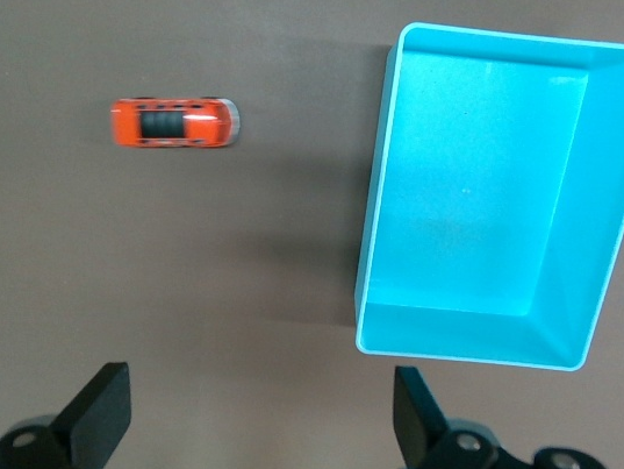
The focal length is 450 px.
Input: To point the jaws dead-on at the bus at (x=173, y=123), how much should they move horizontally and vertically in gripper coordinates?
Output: left: 10.4 centimetres, then up: 11.4 centimetres
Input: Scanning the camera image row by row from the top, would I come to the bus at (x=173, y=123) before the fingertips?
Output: yes
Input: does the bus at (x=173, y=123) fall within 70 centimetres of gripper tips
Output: yes
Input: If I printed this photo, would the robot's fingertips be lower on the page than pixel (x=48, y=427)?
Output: no
